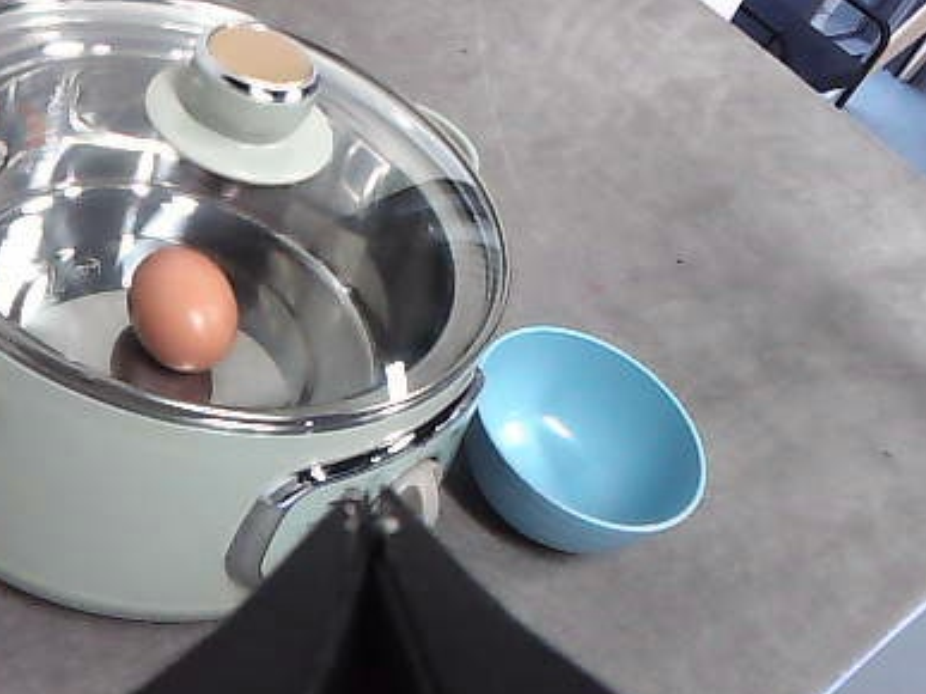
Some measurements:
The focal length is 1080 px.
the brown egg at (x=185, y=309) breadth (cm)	4.2
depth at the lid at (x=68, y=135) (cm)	45.6
